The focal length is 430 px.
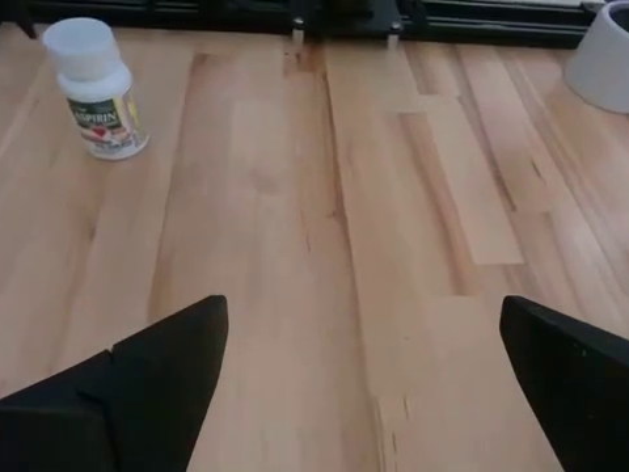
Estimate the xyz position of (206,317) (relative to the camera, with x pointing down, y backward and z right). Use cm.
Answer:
(1.7, -9.1, -2.3)

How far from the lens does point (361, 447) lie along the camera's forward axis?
9.35 inches

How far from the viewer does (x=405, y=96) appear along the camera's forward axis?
430 mm

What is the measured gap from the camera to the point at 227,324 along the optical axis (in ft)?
0.358

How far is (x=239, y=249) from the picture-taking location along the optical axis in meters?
0.309

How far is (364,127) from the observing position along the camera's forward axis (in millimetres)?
397

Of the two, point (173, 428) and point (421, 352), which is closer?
point (173, 428)

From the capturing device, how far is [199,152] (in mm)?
363

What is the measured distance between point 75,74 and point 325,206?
0.644 feet

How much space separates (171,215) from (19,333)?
0.393 ft

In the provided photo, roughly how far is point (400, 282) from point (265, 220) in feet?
0.364

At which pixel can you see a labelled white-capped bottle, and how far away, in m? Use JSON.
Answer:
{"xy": [97, 91], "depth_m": 0.301}

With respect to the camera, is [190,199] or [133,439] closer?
[133,439]

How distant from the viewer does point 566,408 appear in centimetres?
8.0

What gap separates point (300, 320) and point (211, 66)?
29.1 centimetres

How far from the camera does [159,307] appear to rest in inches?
10.97

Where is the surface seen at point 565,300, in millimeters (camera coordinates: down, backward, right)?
(48, -303, 184)

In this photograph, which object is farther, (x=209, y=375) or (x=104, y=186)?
(x=104, y=186)
